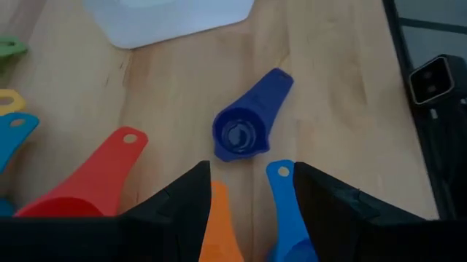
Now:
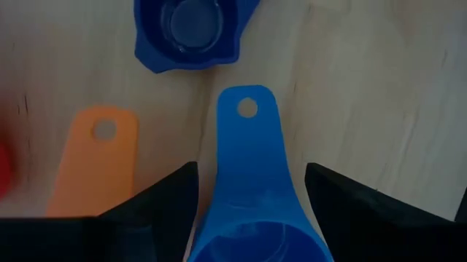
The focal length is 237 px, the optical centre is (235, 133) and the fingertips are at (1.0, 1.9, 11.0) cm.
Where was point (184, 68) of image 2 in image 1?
[241, 157]
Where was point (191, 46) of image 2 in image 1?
[240, 147]
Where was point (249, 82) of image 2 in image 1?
[281, 158]
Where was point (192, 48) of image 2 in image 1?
[241, 148]
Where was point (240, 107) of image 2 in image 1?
[279, 171]
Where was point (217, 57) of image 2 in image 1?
[257, 149]
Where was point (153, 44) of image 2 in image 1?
[222, 146]
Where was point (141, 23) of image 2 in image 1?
[215, 135]
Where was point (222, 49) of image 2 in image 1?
[259, 145]
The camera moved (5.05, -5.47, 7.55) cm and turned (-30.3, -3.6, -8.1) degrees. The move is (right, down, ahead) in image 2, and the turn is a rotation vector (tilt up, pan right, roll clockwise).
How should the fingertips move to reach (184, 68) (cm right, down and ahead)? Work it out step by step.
Same point in image 1: (241, 157)
Lens distortion: small
Corrected for the turn = (241, 157) rotated by (30.3, 3.6, 8.1) degrees = (263, 27)
Parallax in x = 263 − 184 = 79 px
Pixels from centre = 263 − 235 = 28 px
Depth = (focal length × move right − pixels from centre × move ahead) ÷ parallax = (237 × 5.05 − 28 × 7.55) ÷ 79 = (1196.85 − 211.4) ÷ 79 = 985.45 ÷ 79 = 12.5 cm
Right of the camera = (x − centre x) × depth ÷ focal length = (184 − 235) × 12.5 ÷ 237 = -2.7 cm
Down from the camera = (y − centre y) × depth ÷ focal length = (68 − 133) × 12.5 ÷ 237 = -3.4 cm
From the fingertips = (right, down, depth) − fingertips = (-2.7, -3.4, 12.5) − (1.0, 1.9, 11.0) = (-3.7, -5.3, 1.5) cm
Between the fingers? no
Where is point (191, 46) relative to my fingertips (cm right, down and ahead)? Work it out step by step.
Same point in image 1: (240, 147)
Lens distortion: small
Corrected for the turn = (240, 147) rotated by (30.3, 3.6, 8.1) degrees = (264, 15)
Parallax in x = 264 − 191 = 73 px
Pixels from centre = 264 − 235 = 29 px
Depth = (focal length × move right − pixels from centre × move ahead) ÷ parallax = (237 × 5.05 − 29 × 7.55) ÷ 73 = (1196.85 − 218.95) ÷ 73 = 977.9 ÷ 73 = 13.4 cm
Right of the camera = (x − centre x) × depth ÷ focal length = (191 − 235) × 13.4 ÷ 237 = -2.5 cm
Down from the camera = (y − centre y) × depth ÷ focal length = (46 − 133) × 13.4 ÷ 237 = -4.9 cm
From the fingertips = (right, down, depth) − fingertips = (-2.5, -4.9, 13.4) − (1.0, 1.9, 11.0) = (-3.5, -6.8, 2.4) cm
Between the fingers? no
